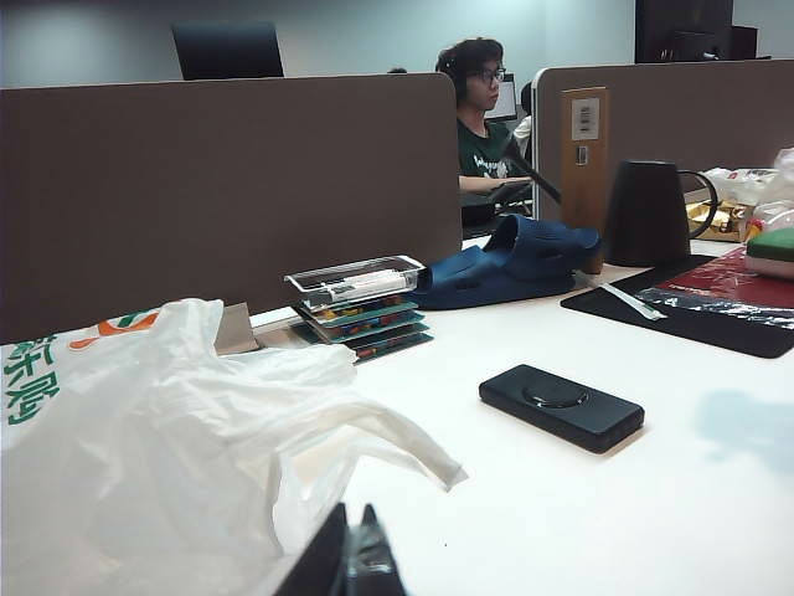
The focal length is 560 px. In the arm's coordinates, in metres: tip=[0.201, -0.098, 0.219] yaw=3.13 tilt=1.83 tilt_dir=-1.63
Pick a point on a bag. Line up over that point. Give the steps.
Bag: at (171, 468)
Spot straight below the gripper: below the picture
Offset right in the picture ≈ -0.109 m
Offset up in the picture ≈ 0.150 m
Picture right, in the arm's axes = (cos(yaw), sin(yaw)) = (cos(3.13), sin(3.13)) = (-1.000, 0.012)
Picture up, in the arm's axes = (-sin(yaw), cos(yaw)) = (-0.012, -1.000)
Move = offset right * picture right + offset up * picture up = -0.109 * (-1.000, 0.012) + 0.150 * (-0.012, -1.000) = (0.107, -0.151) m
Goal = tip + move = (0.201, -0.098) + (0.107, -0.151) = (0.308, -0.249) m
Distance to move = sqrt(0.107^2 + (-0.151)^2) = 0.185 m
Lined up already (within 0.02 m)? 0.185 >= 0.02, so no
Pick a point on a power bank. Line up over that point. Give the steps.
Power bank: at (583, 415)
Spot straight below the gripper: below the picture
Offset right in the picture ≈ 0.134 m
Offset up in the picture ≈ 0.361 m
Picture right, in the arm's axes = (cos(yaw), sin(yaw)) = (cos(3.13), sin(3.13)) = (-1.000, 0.012)
Picture up, in the arm's axes = (-sin(yaw), cos(yaw)) = (-0.012, -1.000)
Move = offset right * picture right + offset up * picture up = 0.134 * (-1.000, 0.012) + 0.361 * (-0.012, -1.000) = (-0.138, -0.359) m
Goal = tip + move = (0.201, -0.098) + (-0.138, -0.359) = (0.063, -0.457) m
Distance to move = sqrt((-0.138)^2 + (-0.359)^2) = 0.385 m
Lined up already (within 0.02 m)? 0.385 >= 0.02, so no
